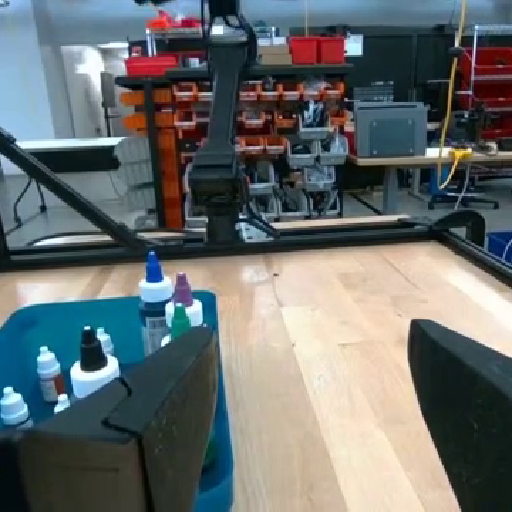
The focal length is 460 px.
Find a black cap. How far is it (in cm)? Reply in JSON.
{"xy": [93, 361], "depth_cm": 26.4}
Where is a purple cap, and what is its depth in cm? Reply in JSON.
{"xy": [181, 289], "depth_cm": 33.9}
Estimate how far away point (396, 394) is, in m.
0.392
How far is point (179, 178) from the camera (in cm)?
267.9
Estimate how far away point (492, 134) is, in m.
3.019
